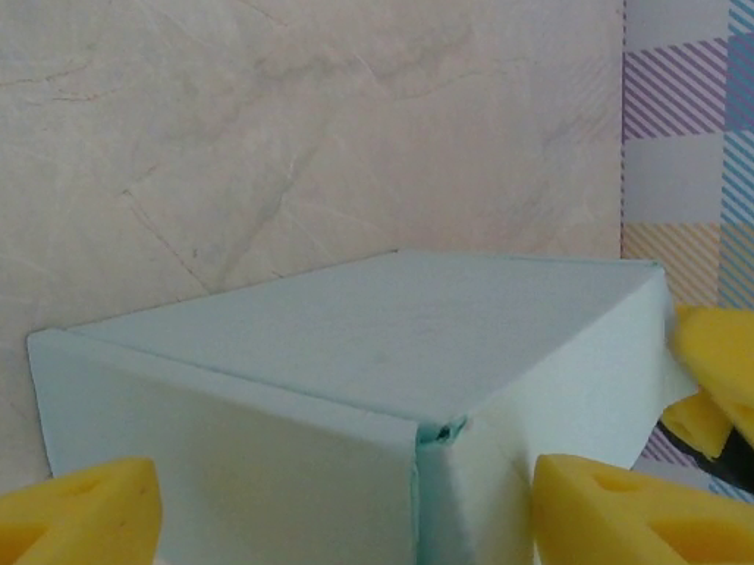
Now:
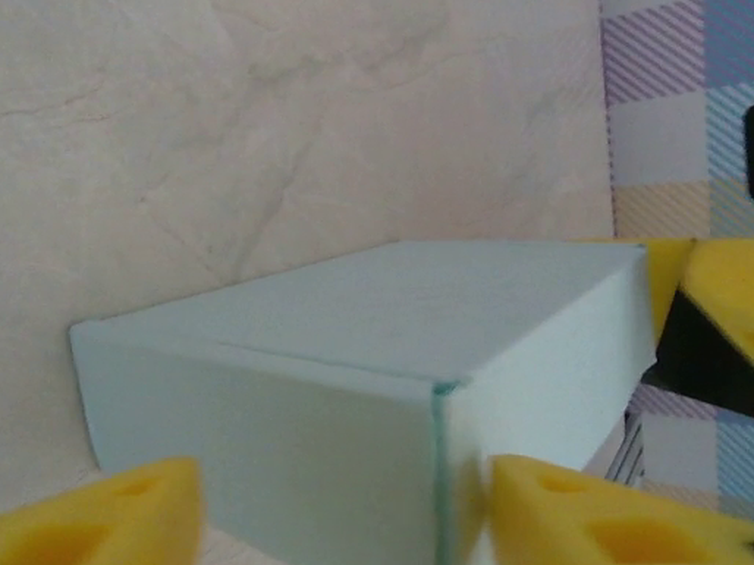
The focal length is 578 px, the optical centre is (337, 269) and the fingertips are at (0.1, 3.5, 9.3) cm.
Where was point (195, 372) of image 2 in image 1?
[160, 392]
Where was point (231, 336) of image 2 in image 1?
[204, 354]
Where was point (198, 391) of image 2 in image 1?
[161, 414]
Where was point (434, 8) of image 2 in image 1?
[457, 21]
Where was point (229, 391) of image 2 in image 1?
[196, 418]
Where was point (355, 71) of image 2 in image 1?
[369, 77]
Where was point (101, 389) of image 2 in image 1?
[57, 399]
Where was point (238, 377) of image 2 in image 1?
[207, 404]
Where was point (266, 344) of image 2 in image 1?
[243, 367]
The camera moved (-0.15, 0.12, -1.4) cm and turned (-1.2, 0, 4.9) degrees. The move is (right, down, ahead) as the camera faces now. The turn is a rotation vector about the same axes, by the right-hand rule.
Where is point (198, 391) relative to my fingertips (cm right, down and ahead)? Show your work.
In image 1: (161, 414)
Lens distortion: small
With the camera's turn undone = (161, 414) rotated by (1.2, 0, -4.9) degrees = (174, 416)
Shift in y = 416 - 391 = 25 px
Pixels from centre = 416 - 269 = 147 px
Depth = (focal length × move down - pixels from centre × move ahead) / shift = (578 × 0.12 - 147 × (-1.4)) / 25 = (69.36 - (-205.8)) / 25 = 275.16 / 25 = 11.0 cm
Right of the camera = (x - centre x) × depth / focal length = (198 - 337) × 11.0 / 578 = -2.6 cm
Down from the camera = (y - centre y) × depth / focal length = (391 - 269) × 11.0 / 578 = 2.3 cm
Offset = (right, down, depth) - fingertips = (-2.6, 2.3, 11.0) - (0.1, 3.5, 9.3) = (-2.7, -1.2, 1.7) cm
Between the fingers? no
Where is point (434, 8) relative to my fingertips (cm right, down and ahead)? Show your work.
In image 1: (457, 21)
Lens distortion: small
With the camera's turn undone = (457, 21) rotated by (1.2, 0, -4.9) degrees = (436, -3)
Shift in y = -3 - 8 = -11 px
Pixels from centre = -3 - 269 = -272 px
Depth = (focal length × move down - pixels from centre × move ahead) / shift = (578 × 0.12 - (-272) × (-1.4)) / (-11) = (69.36 - 380.8) / (-11) = -311.44 / (-11) = 28.3 cm
Right of the camera = (x - centre x) × depth / focal length = (434 - 337) × 28.3 / 578 = 4.7 cm
Down from the camera = (y - centre y) × depth / focal length = (8 - 269) × 28.3 / 578 = -12.8 cm
Offset = (right, down, depth) - fingertips = (4.7, -12.8, 28.3) - (0.1, 3.5, 9.3) = (4.6, -16.3, 19.0) cm
Between the fingers? no
